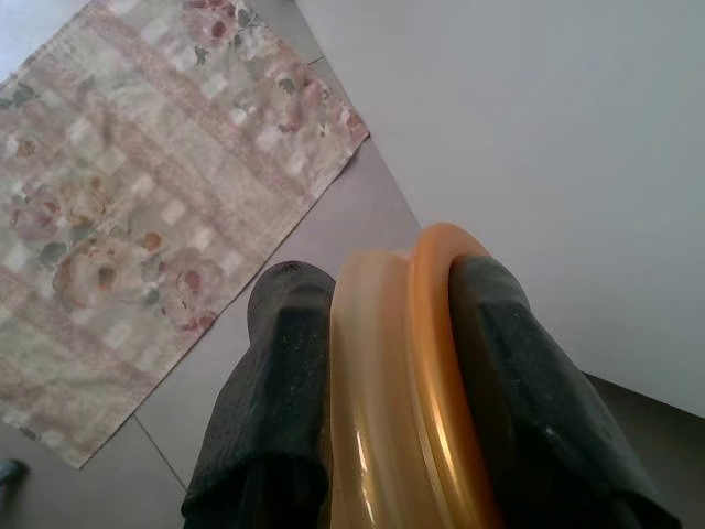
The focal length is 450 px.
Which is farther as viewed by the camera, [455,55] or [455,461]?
[455,55]

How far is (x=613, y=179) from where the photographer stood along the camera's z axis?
0.283 m

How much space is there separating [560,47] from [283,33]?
18.38 inches

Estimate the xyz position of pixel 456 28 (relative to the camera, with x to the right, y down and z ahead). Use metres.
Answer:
(0.076, -0.181, 0.337)

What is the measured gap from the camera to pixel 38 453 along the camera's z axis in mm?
600

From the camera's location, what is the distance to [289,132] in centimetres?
63.2

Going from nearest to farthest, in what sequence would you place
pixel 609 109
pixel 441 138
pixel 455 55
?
pixel 609 109 < pixel 455 55 < pixel 441 138

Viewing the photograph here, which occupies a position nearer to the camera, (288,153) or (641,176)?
(641,176)

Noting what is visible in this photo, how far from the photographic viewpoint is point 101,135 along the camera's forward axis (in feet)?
1.931

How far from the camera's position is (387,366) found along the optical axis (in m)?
0.072

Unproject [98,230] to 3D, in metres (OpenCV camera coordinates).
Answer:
(-0.346, -0.046, 0.594)

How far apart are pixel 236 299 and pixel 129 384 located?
18.6cm

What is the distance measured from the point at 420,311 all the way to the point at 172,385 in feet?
2.085

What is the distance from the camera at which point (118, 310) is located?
60.5 centimetres

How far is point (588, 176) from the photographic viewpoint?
11.87 inches

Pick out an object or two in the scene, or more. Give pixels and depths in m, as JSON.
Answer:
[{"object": "floral mat", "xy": [133, 211], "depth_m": 0.601}, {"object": "orange container", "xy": [408, 376], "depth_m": 0.071}]

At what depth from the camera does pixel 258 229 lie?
634mm

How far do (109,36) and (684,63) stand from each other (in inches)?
25.38
